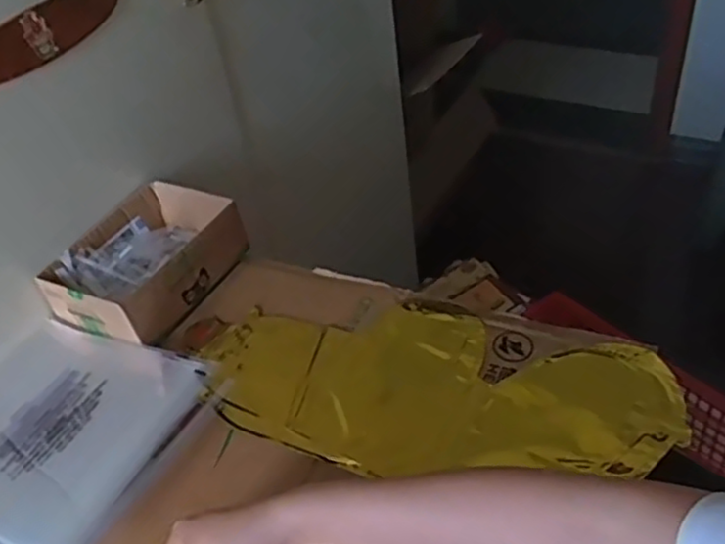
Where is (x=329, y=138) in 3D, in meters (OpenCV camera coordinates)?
(-0.065, -0.263, 1.397)

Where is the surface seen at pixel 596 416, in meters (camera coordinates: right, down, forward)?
(0.206, 0.127, 0.620)

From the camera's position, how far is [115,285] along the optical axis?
2.502 ft

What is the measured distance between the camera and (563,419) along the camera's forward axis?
0.622 m

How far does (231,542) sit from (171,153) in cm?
57.8

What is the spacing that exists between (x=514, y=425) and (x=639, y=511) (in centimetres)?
20.9

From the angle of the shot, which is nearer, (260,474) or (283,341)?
(260,474)

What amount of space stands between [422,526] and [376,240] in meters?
1.080

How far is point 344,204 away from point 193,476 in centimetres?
92.4

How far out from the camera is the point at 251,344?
0.725m

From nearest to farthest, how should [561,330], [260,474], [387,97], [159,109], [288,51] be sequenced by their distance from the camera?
[260,474]
[561,330]
[159,109]
[288,51]
[387,97]

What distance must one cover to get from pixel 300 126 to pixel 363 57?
0.176 metres

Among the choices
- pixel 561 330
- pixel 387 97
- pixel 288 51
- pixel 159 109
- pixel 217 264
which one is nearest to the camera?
pixel 561 330

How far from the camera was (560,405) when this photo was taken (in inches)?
24.80

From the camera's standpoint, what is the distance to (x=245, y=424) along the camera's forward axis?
25.63 inches

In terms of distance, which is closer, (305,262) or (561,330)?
(561,330)

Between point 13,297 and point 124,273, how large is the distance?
20.3 centimetres

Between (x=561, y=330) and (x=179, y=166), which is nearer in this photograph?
(x=561, y=330)

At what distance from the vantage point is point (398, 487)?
0.475 metres

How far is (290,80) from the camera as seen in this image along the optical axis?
130.2cm

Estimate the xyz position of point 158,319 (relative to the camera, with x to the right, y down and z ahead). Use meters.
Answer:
(-0.209, 0.049, 0.734)

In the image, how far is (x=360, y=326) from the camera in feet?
2.398

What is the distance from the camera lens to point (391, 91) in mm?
1427
